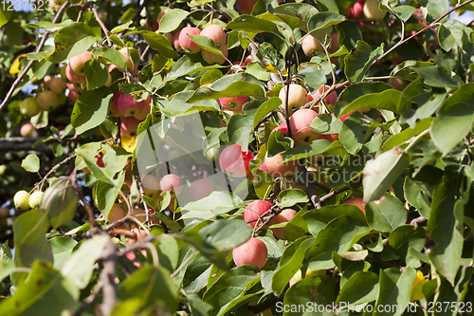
Which of these two is further from the camera: the green leaf located at (383, 173), the spot at pixel (391, 213)?
Answer: The spot at pixel (391, 213)
How much further away from here is the spot at pixel (115, 131) than the red-blushed fruit located at (235, 161)? Answer in centimeters.
Answer: 16.5 centimeters
Not the pixel distance, the real one: how far is the green leaf located at (383, 173) from the red-blushed fruit located at (235, 161)? Answer in centimeters.
Answer: 27.3 centimeters
What distance is the spot at pixel (238, 169) from the camera at? Answer in centimeters.
Answer: 77.7 centimeters
